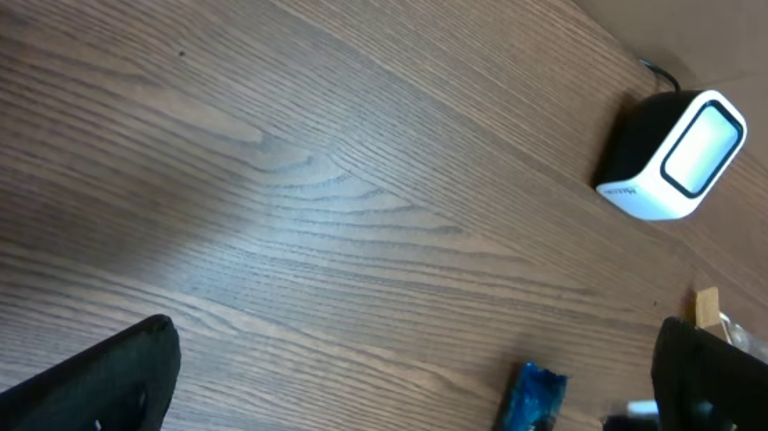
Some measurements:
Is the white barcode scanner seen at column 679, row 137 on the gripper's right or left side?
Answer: right
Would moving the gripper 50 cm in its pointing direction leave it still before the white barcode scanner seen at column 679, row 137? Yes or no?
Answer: No
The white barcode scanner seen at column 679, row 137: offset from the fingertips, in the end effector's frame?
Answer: 24.9 cm right; 7.2 cm down; 31.9 cm forward
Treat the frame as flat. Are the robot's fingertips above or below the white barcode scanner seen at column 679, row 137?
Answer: Below
